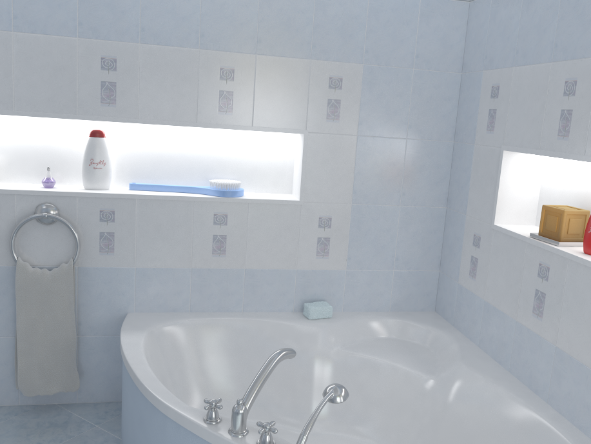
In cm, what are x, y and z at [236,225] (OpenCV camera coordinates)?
(-28, 2, 271)

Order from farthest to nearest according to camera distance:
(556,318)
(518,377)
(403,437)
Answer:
(403,437)
(518,377)
(556,318)

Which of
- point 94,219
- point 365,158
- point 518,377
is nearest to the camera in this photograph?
point 518,377

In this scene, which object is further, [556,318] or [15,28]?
[15,28]

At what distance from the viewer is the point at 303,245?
2.79 metres

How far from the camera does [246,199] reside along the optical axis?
8.82 feet

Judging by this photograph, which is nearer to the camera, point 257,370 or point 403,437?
point 403,437

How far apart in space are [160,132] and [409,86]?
48.0 inches

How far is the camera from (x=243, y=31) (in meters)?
2.54

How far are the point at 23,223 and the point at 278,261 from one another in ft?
3.76

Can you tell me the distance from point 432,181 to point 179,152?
126cm

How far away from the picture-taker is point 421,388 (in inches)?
95.3

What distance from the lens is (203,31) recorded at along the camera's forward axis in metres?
2.51

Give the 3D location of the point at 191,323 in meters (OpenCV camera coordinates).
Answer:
(-0.48, 0.47, 2.67)

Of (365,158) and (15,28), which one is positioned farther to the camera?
(365,158)

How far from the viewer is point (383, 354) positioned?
262 cm

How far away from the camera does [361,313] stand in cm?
288

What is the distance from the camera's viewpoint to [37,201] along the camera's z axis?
8.29 feet

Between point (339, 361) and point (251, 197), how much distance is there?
87 centimetres

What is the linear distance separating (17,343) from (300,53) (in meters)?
1.80

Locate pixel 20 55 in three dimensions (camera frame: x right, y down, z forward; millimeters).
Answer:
(-1149, -693, 2403)

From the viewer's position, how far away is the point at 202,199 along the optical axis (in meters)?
2.65

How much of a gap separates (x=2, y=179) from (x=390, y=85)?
1.86 metres
